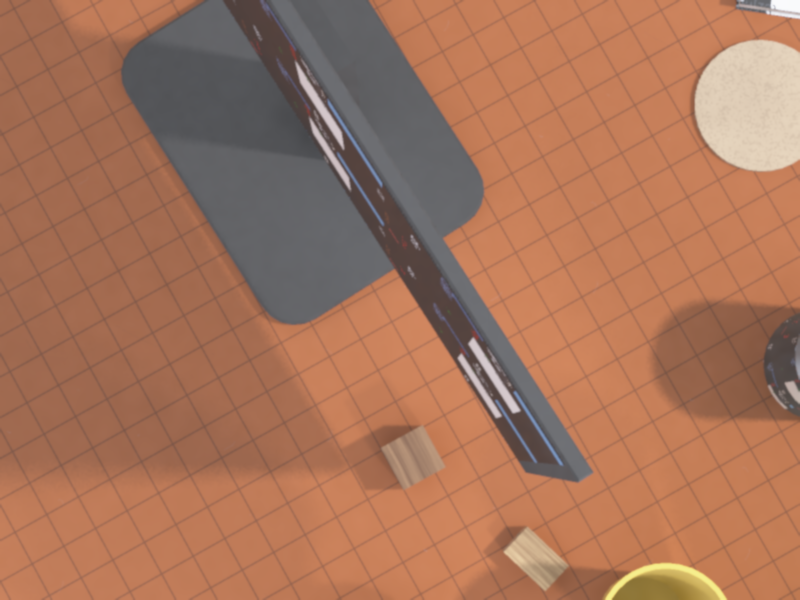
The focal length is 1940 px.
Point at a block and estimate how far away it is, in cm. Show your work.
Position in the image: (535, 558)
Edges: (514, 538), (556, 577)
Span in the image = √((556 − 514)² + (577 − 538)²) = 57 px
Actual span ≈ 3.8 cm
Distance from the camera = focal length × actual span ÷ span in the image = 1940 × 3.8 ÷ 57 = 129.3 cm
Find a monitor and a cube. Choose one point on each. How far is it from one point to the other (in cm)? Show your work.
Monitor: at (303, 201), depth ≈ 128.8 cm
Cube: at (413, 457), depth ≈ 125.5 cm
Offset across the image ≈ 18.2 cm
Depth offset = 128.8 − 125.5 = 3.3 cm
Distance = √(offset across the image² + depth offset²) = √(18.2² + 3.3²) = 18.5 cm
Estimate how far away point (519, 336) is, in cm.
129.2
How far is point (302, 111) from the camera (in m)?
1.07
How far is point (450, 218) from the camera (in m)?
1.29
